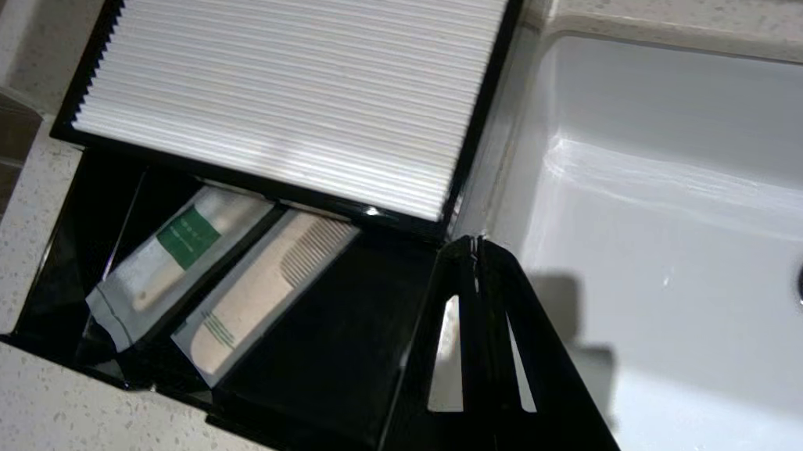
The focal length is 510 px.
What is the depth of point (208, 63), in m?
0.246
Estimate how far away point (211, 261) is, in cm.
27.3
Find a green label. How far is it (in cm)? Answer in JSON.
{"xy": [188, 235], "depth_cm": 27.1}
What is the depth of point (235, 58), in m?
0.243
